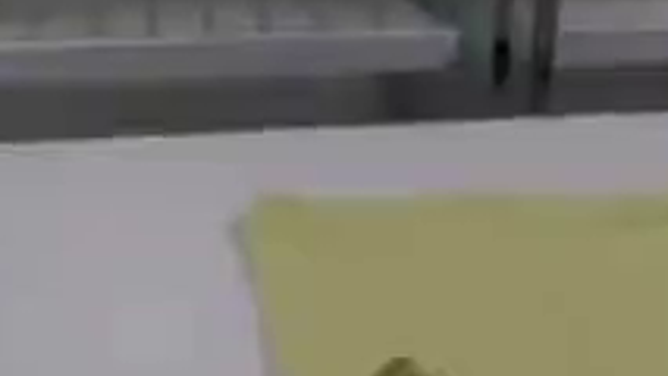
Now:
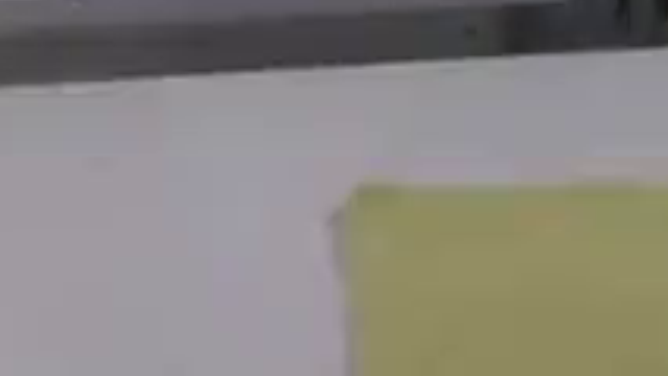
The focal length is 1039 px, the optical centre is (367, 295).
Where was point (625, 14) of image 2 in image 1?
[504, 82]
